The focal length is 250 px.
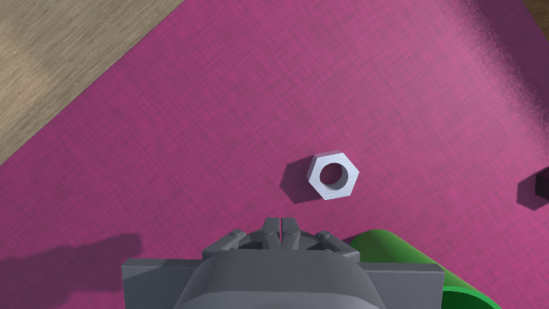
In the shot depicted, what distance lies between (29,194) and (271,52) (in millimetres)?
271

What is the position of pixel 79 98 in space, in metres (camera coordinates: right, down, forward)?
(-0.180, -0.052, 0.234)

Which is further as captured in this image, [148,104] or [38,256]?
[38,256]

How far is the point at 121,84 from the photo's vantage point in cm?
23.2

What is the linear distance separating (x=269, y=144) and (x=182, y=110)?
3.42 inches

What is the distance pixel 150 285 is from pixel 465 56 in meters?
0.28

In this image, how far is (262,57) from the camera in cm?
22.6

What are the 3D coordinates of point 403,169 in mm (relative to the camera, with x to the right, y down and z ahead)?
(122, 14, 238)

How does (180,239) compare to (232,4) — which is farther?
(180,239)

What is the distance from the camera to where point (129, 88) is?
232 mm

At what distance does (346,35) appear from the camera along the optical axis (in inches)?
8.76

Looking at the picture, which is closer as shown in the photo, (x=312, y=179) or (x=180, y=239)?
(x=312, y=179)

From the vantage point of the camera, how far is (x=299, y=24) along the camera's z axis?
22.2 centimetres

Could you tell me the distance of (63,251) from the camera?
0.26 meters

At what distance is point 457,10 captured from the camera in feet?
0.72

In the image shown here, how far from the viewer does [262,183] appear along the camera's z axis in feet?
0.80

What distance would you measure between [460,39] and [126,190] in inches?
13.23
